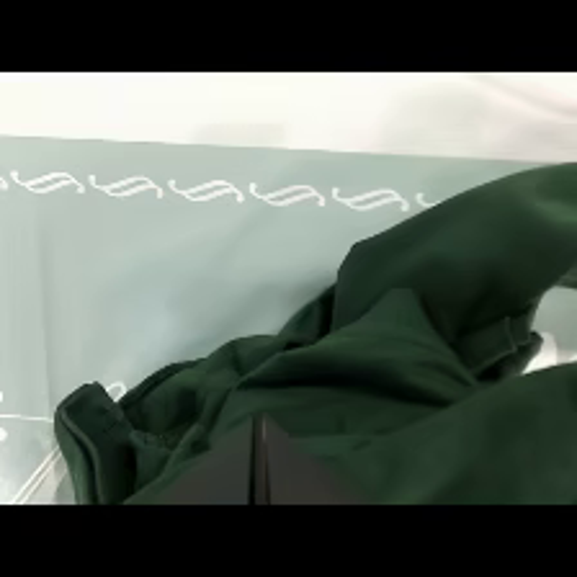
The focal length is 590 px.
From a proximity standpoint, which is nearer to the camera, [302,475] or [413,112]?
[302,475]

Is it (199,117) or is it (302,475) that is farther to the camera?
(199,117)

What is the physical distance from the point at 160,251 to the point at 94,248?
33 millimetres

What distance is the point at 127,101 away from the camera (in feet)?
0.851

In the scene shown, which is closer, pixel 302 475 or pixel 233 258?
pixel 302 475

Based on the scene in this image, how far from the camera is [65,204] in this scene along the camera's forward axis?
0.910ft

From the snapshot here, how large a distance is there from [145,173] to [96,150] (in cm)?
2.4

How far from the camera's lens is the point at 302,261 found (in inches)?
10.91

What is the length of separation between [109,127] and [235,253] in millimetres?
80

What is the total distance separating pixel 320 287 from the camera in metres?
0.281

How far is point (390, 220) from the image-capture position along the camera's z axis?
0.268 metres

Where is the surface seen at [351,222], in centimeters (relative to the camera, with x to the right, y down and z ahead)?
(4.6, -4.5, 26.9)

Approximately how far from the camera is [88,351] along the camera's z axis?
303mm

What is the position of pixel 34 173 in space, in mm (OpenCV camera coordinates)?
(-100, -68, 274)

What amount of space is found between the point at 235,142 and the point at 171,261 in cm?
6.3

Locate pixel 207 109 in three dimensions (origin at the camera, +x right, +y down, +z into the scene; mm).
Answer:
(-19, -92, 258)

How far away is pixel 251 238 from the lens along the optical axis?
27.6 centimetres

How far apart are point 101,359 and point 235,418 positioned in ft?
0.375

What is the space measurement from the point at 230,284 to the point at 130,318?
54 millimetres

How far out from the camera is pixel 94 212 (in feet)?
0.911

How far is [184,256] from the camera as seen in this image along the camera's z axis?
0.281 meters
